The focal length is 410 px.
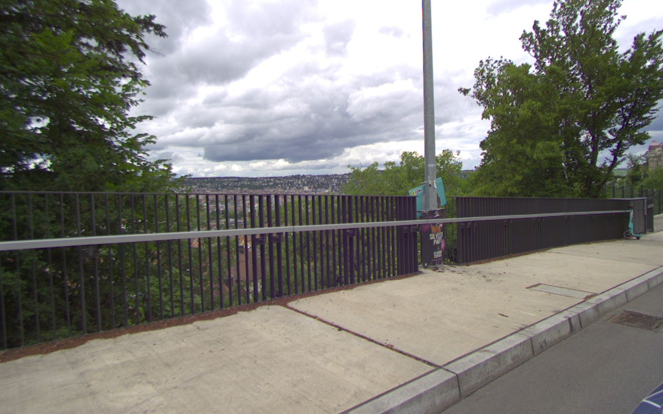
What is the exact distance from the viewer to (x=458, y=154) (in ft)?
116

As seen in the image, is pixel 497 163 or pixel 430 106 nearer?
pixel 430 106

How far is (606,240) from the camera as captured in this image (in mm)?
13308

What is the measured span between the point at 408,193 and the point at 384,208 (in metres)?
0.76

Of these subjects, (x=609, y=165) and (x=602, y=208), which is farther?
(x=609, y=165)

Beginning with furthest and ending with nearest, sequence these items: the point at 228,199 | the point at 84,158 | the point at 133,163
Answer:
the point at 133,163, the point at 84,158, the point at 228,199

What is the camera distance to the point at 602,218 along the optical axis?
1379 centimetres

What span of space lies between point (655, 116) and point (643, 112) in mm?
530

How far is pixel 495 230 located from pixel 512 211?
91cm

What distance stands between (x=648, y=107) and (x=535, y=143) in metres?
3.71

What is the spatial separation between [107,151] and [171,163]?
194 centimetres

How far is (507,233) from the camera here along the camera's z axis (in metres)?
9.38

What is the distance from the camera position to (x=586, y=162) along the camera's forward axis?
1464 cm

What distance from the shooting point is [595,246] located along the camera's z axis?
11.2 meters

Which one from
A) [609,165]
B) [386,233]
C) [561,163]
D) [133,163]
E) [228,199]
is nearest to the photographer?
[228,199]

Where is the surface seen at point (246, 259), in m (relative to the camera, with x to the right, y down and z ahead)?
(-11.78, 6.95, 57.21)

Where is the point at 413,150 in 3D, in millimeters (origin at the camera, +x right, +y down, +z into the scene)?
(7274, -4837, 36746)

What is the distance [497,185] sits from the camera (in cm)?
1484

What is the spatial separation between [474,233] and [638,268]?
3.01m

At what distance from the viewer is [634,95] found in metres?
13.4

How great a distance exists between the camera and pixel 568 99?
45.9ft

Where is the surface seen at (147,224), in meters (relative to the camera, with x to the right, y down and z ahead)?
(-4.61, 0.42, 10.26)

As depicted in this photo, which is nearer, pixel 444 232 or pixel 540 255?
pixel 444 232
